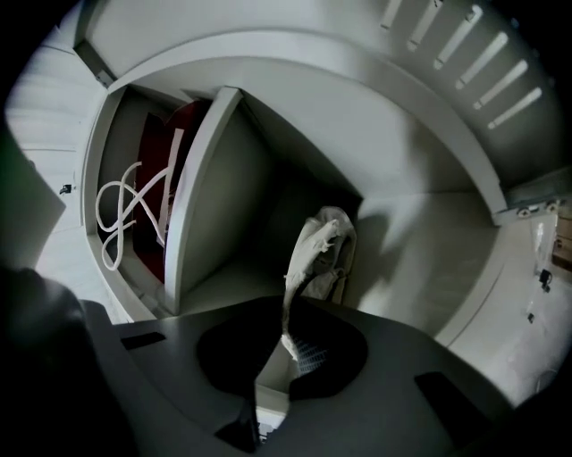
From the lens, the point at 378,190 is about 6.9in away.
The point at 373,223 and the point at 396,237 sit about 2.5in from each other.
The point at 395,278 lies at roughly 3.9in from the camera.
From the lens, the point at 373,223 is about 7.1in away.
For the point at 360,154 versus the point at 296,110, the deeper object is the point at 360,154.
The estimated depth of the point at 396,237 from the camera is 4.8in.
The Euclidean distance from the point at 395,278 to the point at 378,190 measures 5.2in.
